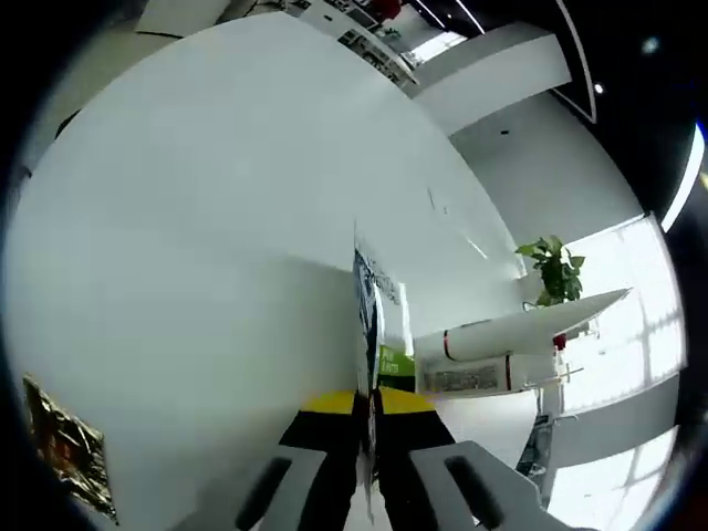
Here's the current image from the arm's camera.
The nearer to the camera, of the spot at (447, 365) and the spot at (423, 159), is the spot at (447, 365).
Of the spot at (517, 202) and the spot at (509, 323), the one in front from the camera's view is the spot at (509, 323).
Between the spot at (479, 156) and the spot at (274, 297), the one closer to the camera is the spot at (274, 297).
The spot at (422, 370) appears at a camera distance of 18 centimeters.
